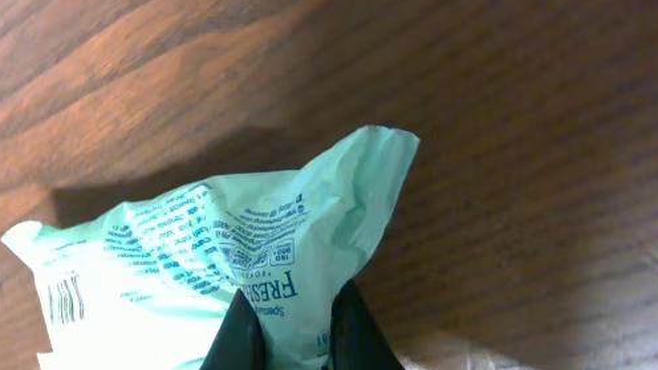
Can you tell how far the spot at (276, 35) is from the camera (millimetres)? Format: JSON
Answer:
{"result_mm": 100}
Find the distance between the spot at (73, 246) and the camera. Report lengths in millimetres. Format: JSON
Answer:
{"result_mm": 122}
How far into the scene is the spot at (272, 157), counting from the camera (millimetres)? Format: JSON
Answer:
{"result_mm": 106}
How far off is the spot at (320, 196) from whoever took this picture (millimetres)? Format: JSON
Answer:
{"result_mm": 92}
Give the depth of the spot at (426, 131) relative to the camera. Report lengths in millimetres. Format: JSON
Answer:
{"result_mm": 94}
Compute the depth of the spot at (474, 240) in camera coordinates. Report lengths in millimetres. Format: JSON
Answer:
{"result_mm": 94}
